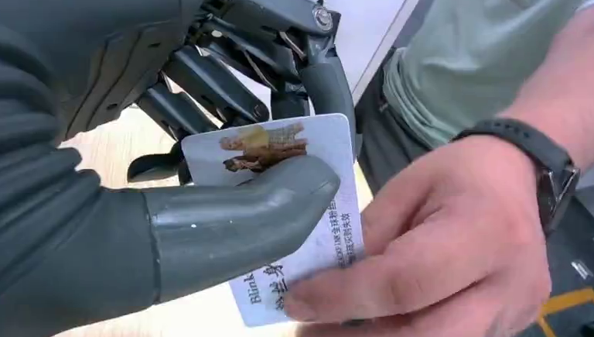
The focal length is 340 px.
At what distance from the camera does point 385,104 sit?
0.72 m

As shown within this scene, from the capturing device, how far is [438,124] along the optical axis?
645mm

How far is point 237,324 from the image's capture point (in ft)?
1.03

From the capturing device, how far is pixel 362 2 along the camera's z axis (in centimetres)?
39.9

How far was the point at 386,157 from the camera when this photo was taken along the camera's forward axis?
639 millimetres

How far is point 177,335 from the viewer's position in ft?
0.95

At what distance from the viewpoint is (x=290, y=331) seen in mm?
331

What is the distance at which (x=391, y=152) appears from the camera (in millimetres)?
657

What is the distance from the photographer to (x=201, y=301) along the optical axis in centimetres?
31.5
